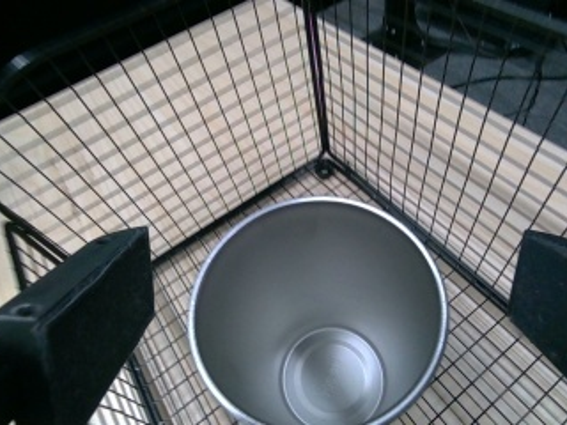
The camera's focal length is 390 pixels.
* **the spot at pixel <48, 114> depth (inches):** 17.1
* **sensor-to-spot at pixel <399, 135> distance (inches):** 12.9
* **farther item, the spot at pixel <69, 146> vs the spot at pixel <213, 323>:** spot at pixel <69, 146>
